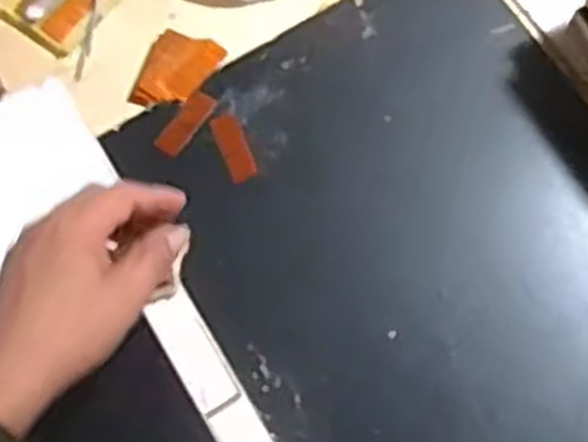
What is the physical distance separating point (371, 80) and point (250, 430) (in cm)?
26.6

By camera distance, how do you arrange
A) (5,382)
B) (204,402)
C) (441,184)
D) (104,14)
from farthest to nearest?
(104,14), (441,184), (204,402), (5,382)

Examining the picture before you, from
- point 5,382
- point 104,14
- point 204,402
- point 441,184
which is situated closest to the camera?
point 5,382

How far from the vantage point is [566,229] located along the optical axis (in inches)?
22.73

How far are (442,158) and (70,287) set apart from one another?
11.63 inches

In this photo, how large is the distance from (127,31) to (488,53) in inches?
10.71

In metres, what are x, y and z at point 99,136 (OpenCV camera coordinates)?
(-0.138, -0.061, 0.626)

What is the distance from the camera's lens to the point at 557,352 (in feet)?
1.82

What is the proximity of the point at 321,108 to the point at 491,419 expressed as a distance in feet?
0.83

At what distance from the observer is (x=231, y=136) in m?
0.62

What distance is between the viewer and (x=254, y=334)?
58.0cm

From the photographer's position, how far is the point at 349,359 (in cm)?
57.2

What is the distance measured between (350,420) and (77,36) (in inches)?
13.68

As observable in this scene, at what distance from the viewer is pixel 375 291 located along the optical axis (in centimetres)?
58.4

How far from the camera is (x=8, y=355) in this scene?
39.9 centimetres

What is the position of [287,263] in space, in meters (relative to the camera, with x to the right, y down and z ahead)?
(-0.004, 0.030, 0.597)

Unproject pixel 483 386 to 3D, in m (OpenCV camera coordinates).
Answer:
(0.128, 0.112, 0.559)

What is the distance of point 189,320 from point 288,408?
8.8 centimetres

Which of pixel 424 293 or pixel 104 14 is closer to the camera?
pixel 424 293

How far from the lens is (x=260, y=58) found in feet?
2.11

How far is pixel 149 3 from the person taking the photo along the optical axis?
66.3 centimetres

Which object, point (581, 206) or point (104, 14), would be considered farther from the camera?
point (104, 14)

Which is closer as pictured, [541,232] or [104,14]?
[541,232]
